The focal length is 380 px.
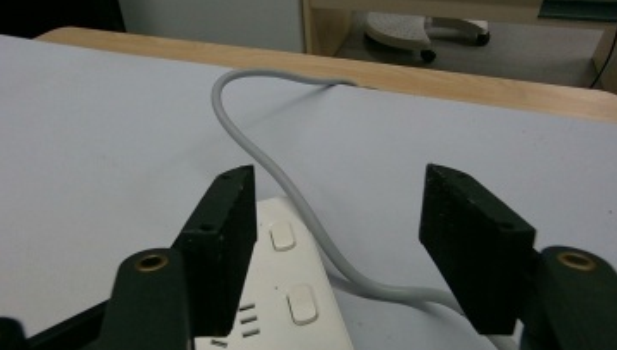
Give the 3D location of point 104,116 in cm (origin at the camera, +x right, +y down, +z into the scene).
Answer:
(-19.6, -5.6, 35.7)

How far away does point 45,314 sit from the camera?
20.7 centimetres

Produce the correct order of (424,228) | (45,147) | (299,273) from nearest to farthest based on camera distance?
(424,228), (299,273), (45,147)

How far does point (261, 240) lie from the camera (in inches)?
7.92

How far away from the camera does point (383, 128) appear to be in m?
0.317

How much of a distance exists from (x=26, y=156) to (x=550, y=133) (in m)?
0.436

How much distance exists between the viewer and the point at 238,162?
0.295 m

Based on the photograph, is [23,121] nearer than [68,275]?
No

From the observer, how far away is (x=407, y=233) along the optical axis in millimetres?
235

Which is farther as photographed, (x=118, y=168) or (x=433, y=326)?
(x=118, y=168)

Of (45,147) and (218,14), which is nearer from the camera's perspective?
(45,147)

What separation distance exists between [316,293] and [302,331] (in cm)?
1.9

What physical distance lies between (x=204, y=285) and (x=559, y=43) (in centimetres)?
210.9

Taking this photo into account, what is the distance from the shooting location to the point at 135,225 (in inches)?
9.94

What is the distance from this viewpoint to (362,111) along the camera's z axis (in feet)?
1.108

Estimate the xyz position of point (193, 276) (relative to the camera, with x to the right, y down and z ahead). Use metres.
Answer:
(-0.022, 0.019, 0.072)

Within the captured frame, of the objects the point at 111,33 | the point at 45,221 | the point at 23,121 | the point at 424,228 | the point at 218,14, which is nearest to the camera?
the point at 424,228

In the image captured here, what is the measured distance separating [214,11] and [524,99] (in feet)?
4.384

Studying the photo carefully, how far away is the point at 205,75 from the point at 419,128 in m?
0.237

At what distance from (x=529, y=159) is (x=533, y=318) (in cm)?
24.9

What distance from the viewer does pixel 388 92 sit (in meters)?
0.359

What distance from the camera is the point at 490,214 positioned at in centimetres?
7.4

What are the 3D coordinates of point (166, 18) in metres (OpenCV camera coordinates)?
(-0.583, -0.643, 1.517)
